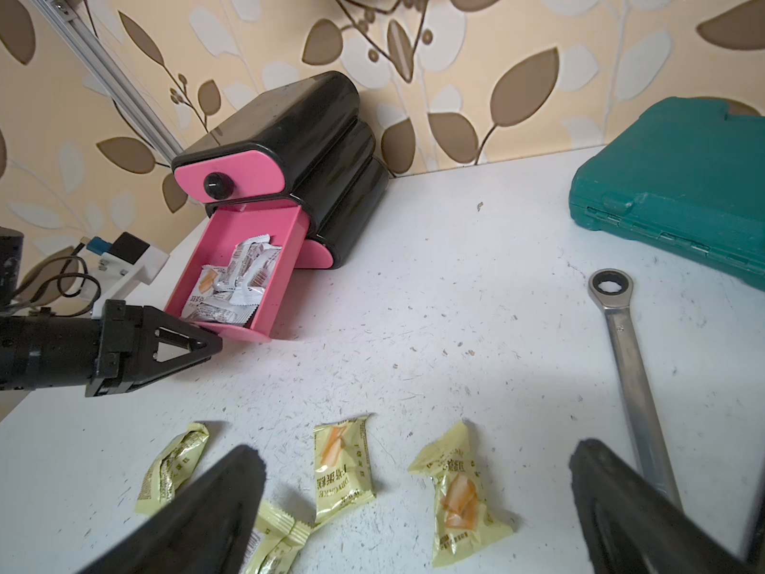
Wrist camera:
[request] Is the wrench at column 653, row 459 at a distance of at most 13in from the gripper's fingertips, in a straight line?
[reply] yes
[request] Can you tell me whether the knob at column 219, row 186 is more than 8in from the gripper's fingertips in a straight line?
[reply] yes
